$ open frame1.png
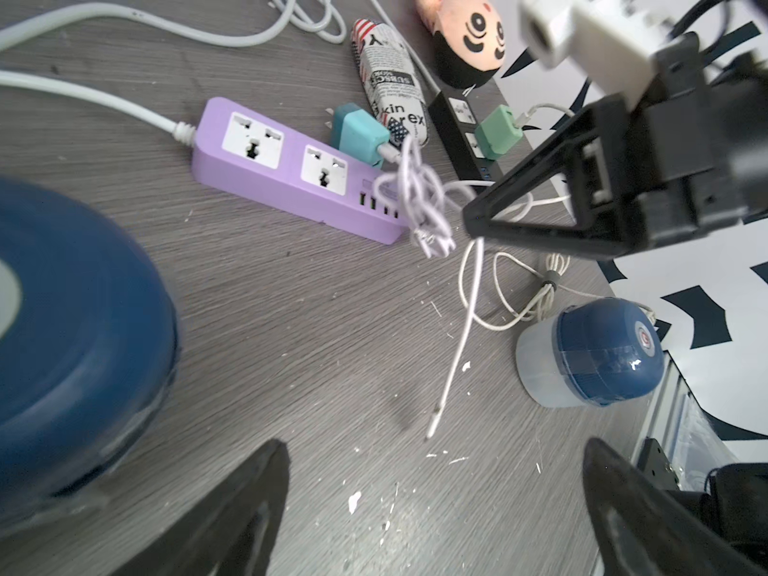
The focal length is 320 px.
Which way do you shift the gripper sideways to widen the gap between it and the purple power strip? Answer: right
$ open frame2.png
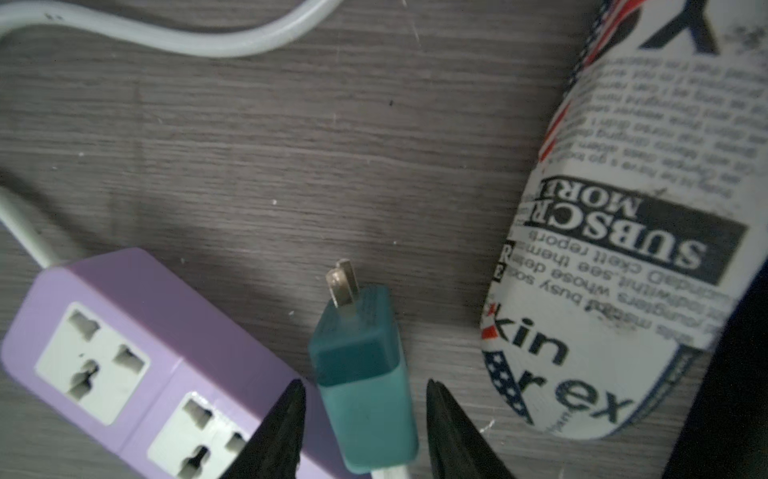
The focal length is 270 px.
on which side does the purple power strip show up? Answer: left
